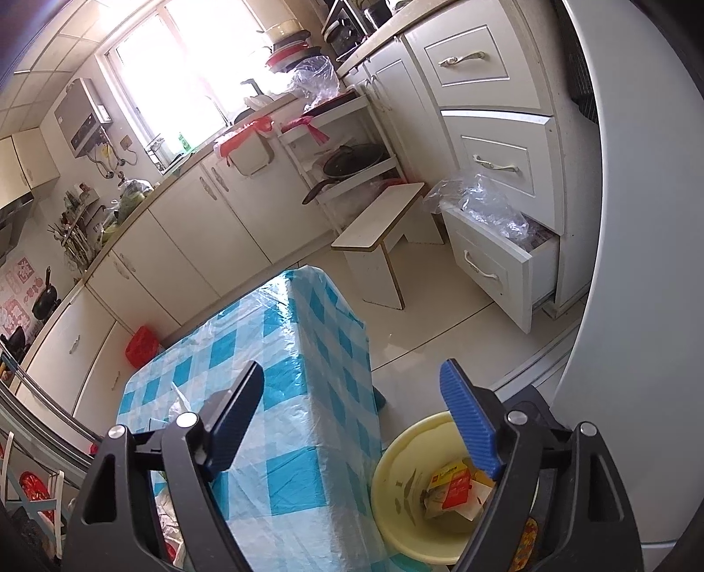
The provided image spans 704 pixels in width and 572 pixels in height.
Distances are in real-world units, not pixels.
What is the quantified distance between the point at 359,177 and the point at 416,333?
0.625m

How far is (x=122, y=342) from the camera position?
122.9 centimetres

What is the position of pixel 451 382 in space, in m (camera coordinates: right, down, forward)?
(0.041, 0.036, 0.103)

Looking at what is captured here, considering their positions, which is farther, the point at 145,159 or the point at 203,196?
the point at 145,159

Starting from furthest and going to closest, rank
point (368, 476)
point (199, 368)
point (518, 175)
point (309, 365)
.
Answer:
1. point (518, 175)
2. point (199, 368)
3. point (368, 476)
4. point (309, 365)

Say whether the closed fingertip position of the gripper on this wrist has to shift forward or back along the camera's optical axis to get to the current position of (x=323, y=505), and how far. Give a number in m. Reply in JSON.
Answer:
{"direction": "forward", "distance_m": 0.027}

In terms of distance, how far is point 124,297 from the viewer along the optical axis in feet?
3.953

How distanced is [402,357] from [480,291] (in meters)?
0.314

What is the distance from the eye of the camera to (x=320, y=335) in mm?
428

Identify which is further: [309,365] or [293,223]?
[293,223]

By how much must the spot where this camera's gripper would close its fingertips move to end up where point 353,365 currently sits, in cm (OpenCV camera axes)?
(0.1, 10.5, 40.4)

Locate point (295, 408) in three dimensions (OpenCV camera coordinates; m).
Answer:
(-0.053, 0.107, 0.237)

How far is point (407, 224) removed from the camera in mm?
1037

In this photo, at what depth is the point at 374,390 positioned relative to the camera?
0.633m

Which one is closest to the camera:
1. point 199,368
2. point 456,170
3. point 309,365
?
point 309,365

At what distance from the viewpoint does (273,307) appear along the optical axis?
38.2cm

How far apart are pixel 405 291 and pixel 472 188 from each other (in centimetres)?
46.5

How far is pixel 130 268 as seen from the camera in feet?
3.730

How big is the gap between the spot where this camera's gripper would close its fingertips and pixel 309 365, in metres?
0.172

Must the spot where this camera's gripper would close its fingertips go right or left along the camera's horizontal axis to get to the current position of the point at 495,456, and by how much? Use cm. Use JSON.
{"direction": "right", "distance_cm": 4.1}

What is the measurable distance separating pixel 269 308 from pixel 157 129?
1876 millimetres

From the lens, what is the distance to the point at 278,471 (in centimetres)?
19.1

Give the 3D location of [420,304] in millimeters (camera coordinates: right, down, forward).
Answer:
(217, 28, 846)

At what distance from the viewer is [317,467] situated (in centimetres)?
18.5

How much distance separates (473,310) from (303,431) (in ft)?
2.159

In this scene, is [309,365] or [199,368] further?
[199,368]

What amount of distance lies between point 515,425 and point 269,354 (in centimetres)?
29.0
